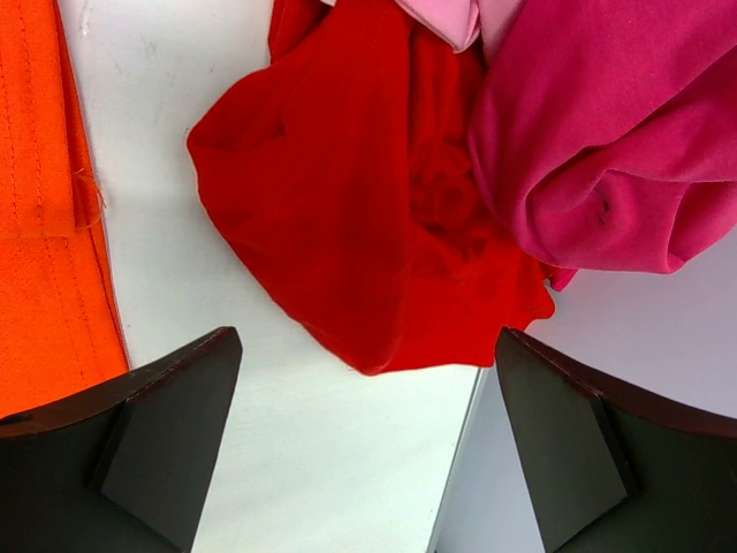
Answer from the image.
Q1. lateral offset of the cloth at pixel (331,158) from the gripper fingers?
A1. Left 1.3 cm.

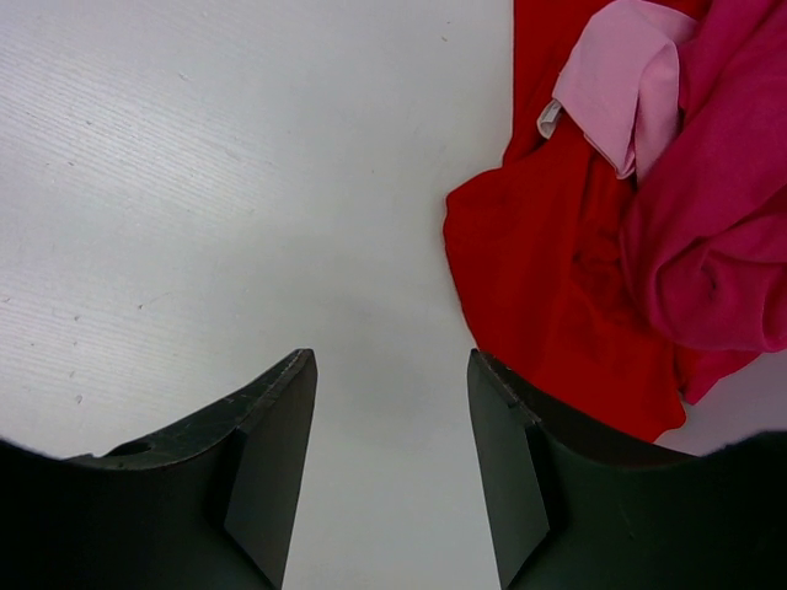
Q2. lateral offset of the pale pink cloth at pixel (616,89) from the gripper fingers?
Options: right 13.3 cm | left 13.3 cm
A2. right 13.3 cm

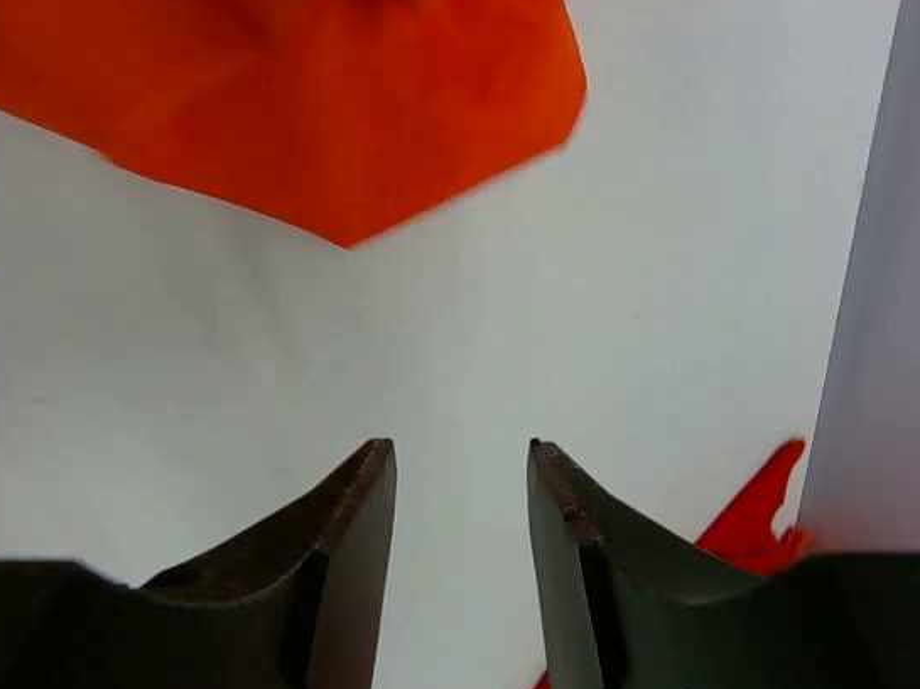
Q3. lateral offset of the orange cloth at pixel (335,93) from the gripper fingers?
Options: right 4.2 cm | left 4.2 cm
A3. left 4.2 cm

